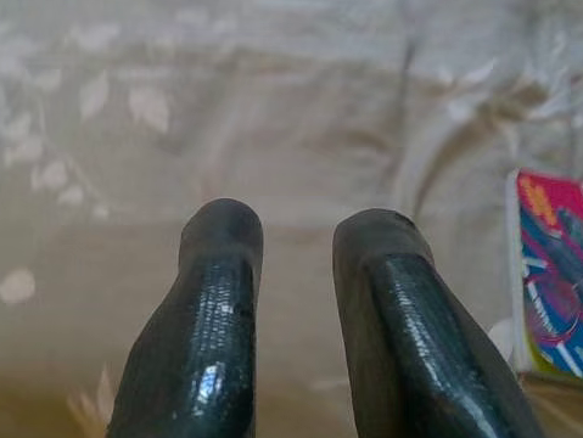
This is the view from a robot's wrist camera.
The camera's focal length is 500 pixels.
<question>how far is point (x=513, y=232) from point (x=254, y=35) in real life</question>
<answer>About 245 mm</answer>
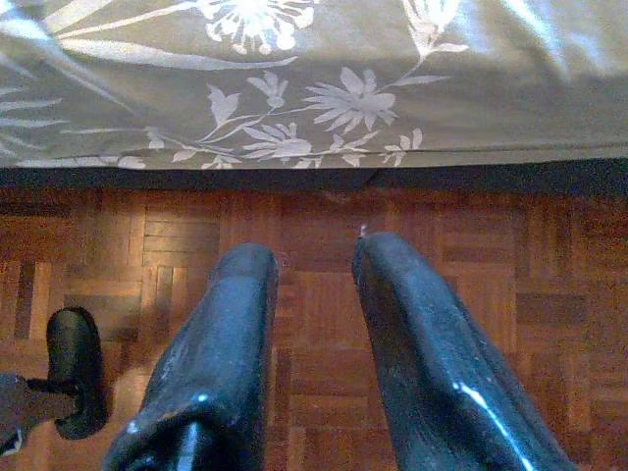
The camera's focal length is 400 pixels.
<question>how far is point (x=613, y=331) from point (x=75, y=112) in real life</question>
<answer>About 907 mm</answer>
